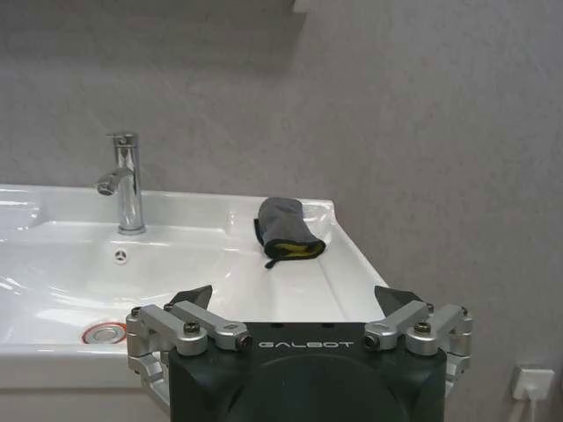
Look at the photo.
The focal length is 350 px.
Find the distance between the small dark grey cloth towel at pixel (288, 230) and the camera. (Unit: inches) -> 23.3 in
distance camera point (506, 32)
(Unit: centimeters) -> 66.3 cm
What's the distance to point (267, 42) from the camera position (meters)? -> 0.642 m
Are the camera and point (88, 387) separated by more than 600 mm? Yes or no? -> No
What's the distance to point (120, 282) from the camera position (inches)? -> 23.6 in
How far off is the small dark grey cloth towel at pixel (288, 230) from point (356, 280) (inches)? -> 6.9 in
